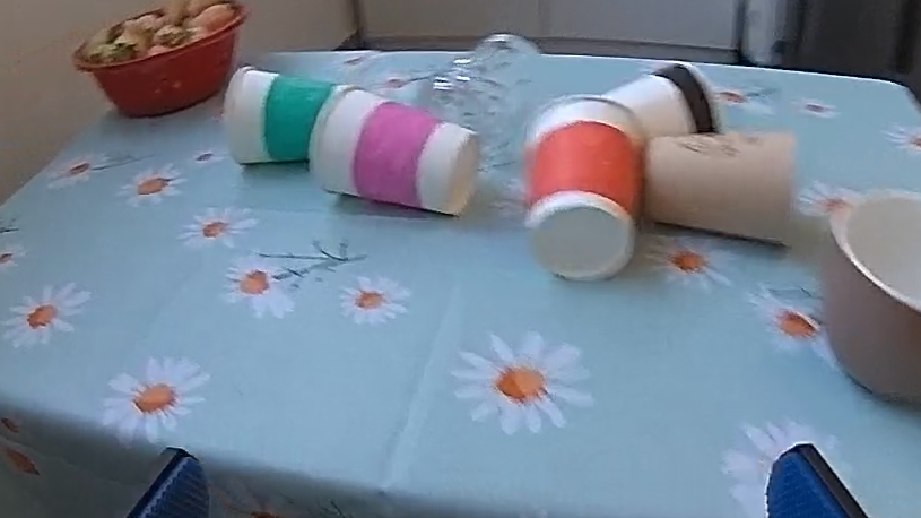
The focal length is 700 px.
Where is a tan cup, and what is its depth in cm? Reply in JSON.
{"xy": [897, 343], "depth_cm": 26.3}
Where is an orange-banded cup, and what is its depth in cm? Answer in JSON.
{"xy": [583, 148], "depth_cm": 37.8}
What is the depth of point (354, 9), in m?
1.796
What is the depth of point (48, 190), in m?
0.508
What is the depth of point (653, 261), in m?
0.391
